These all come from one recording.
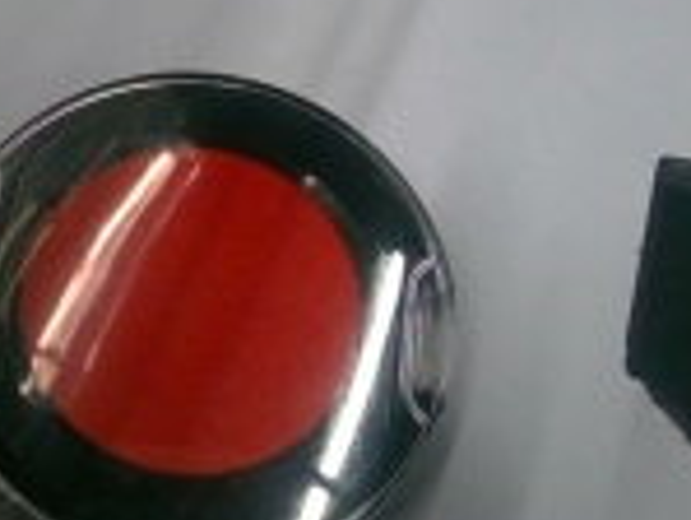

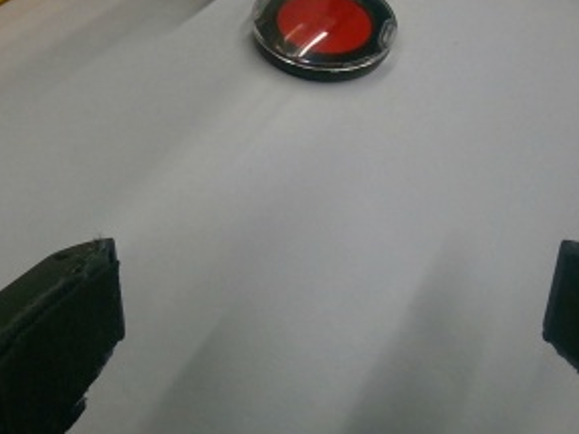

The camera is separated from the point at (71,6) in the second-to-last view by 14.7 cm.
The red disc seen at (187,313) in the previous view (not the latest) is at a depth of 12.1 cm.
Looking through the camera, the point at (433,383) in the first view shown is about 12.5 cm away.
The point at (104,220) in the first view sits 12.3 cm from the camera.
